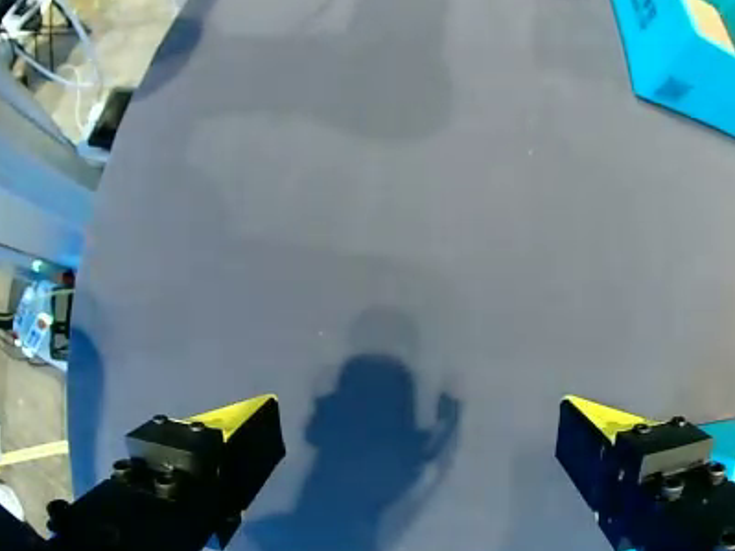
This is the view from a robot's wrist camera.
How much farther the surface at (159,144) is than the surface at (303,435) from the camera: 5.7 centimetres.
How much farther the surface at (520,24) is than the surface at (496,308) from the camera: 5.3 centimetres.
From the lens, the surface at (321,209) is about 36.2 centimetres away.
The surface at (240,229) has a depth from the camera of 36.4 centimetres.
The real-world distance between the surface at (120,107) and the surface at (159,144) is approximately 74.9 centimetres.
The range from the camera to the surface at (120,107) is 87.1 centimetres.
